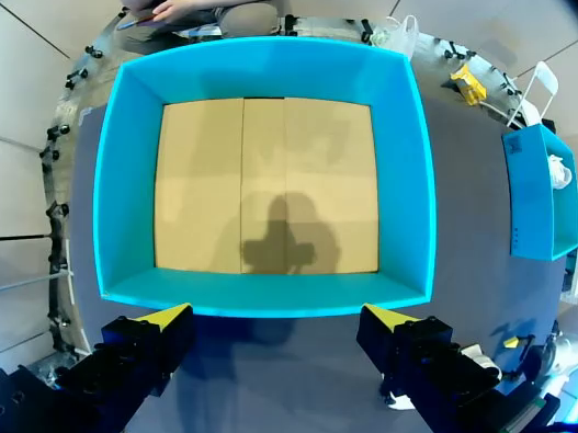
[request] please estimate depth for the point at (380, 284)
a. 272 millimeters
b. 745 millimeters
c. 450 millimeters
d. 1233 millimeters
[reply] a
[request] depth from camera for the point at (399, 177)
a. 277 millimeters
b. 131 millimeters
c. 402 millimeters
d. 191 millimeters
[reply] a
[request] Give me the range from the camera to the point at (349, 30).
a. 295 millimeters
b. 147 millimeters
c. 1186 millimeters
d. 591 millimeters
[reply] c
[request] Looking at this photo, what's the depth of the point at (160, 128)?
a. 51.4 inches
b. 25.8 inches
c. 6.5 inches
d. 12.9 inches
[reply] d
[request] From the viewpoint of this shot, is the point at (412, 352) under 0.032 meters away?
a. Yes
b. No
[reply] b
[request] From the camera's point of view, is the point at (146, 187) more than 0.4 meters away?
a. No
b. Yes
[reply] a
